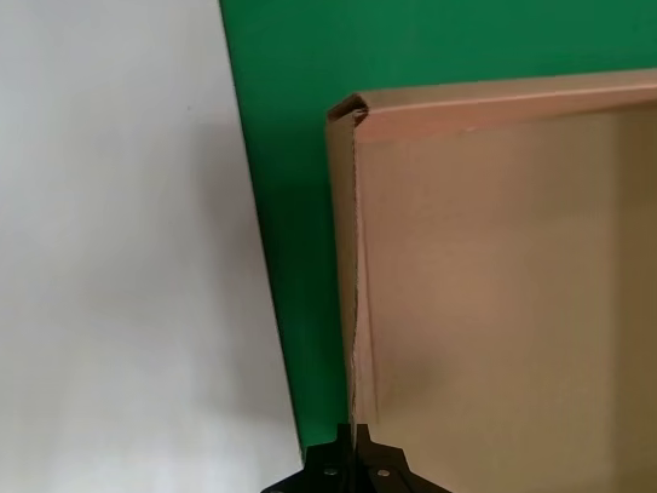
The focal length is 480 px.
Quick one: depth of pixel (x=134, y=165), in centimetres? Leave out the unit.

20.3

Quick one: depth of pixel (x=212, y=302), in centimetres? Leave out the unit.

20.9

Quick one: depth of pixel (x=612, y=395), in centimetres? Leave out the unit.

24.0

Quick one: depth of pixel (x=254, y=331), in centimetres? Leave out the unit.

21.2

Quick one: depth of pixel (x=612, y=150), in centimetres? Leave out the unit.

22.7

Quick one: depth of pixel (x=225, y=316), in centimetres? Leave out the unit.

21.0

